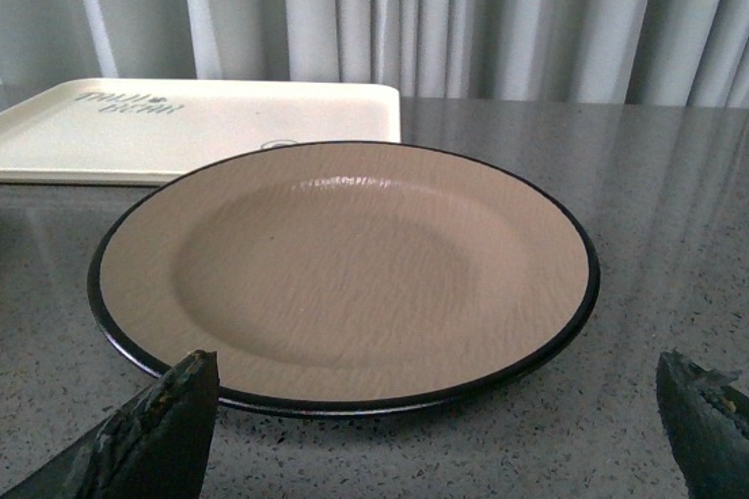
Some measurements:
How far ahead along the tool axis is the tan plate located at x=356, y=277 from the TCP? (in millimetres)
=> 151
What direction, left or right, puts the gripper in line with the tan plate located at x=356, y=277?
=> left
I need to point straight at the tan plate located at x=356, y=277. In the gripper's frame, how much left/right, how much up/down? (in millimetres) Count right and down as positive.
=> (-21, 79)
